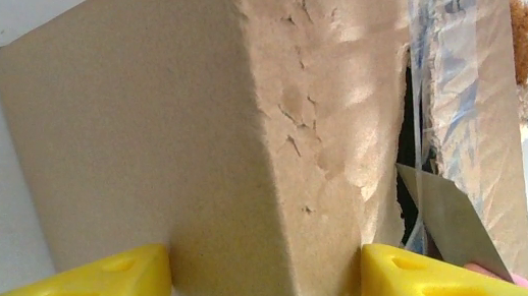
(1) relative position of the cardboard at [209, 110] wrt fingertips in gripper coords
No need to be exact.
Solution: 0.01 m left, 0.04 m up, 0.00 m back
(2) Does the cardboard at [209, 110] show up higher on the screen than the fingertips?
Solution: yes
